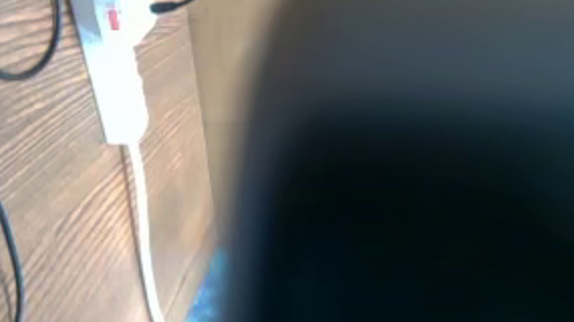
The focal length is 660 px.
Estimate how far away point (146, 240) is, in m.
0.716
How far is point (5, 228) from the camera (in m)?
0.453
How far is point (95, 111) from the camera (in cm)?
60.3
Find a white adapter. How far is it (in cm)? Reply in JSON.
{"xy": [111, 1], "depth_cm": 55.1}
